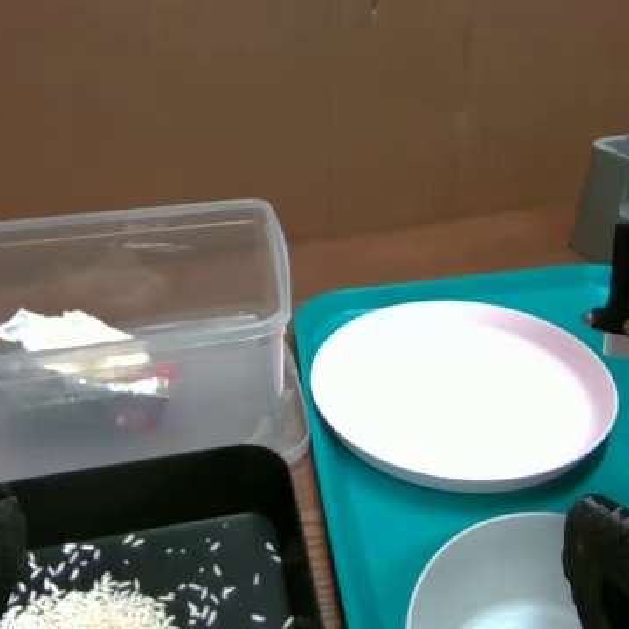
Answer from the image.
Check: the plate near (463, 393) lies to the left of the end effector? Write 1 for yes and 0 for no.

0

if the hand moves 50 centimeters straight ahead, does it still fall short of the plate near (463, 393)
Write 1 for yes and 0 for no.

0

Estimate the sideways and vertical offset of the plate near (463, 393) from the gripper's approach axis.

right by 10.9 centimeters / down by 13.7 centimeters

